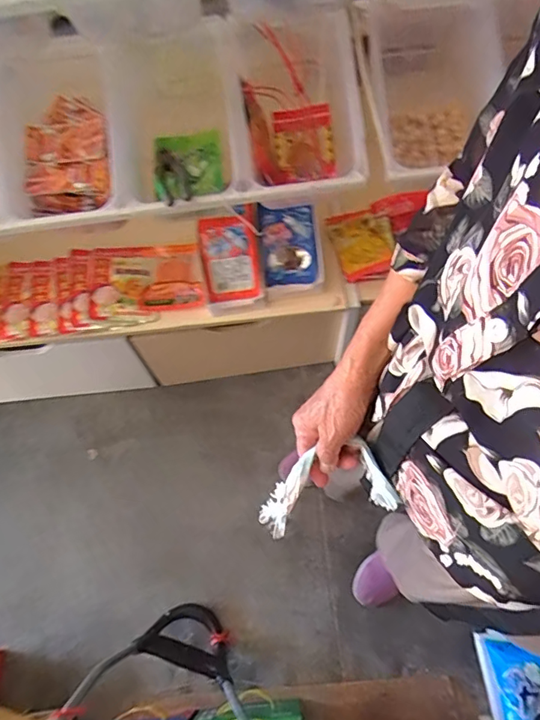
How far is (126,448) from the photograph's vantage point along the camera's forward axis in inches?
48.78

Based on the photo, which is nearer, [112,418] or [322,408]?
[322,408]

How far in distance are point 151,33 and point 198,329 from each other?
0.579 m

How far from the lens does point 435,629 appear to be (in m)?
1.058

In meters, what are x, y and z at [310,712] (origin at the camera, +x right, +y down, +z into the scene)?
(0.082, 0.713, 0.971)

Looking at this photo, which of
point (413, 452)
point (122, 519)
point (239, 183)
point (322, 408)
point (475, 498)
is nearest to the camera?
point (475, 498)

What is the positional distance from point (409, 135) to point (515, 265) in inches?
27.15

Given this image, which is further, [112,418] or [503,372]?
[112,418]

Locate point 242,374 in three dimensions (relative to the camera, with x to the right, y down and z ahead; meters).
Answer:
(-0.076, 0.040, 1.297)

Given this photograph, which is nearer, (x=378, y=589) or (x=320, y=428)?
(x=320, y=428)

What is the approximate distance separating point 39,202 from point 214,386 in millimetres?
635

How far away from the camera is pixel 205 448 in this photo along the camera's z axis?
1.230m

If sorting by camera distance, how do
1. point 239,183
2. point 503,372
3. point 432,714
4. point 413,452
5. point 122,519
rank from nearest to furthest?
point 503,372 → point 413,452 → point 239,183 → point 432,714 → point 122,519

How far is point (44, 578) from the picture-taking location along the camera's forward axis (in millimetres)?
1114

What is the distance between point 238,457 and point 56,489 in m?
0.473

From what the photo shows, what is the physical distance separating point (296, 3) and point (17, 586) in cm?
125.3

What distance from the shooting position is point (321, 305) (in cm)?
101.3

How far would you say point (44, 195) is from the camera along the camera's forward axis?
2.695ft

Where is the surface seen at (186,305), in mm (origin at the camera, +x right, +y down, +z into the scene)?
(-178, -117, 1028)

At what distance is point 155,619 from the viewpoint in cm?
109.3

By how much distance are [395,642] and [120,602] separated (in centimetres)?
62.5

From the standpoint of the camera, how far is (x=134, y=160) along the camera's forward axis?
2.890 ft

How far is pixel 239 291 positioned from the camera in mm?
1015
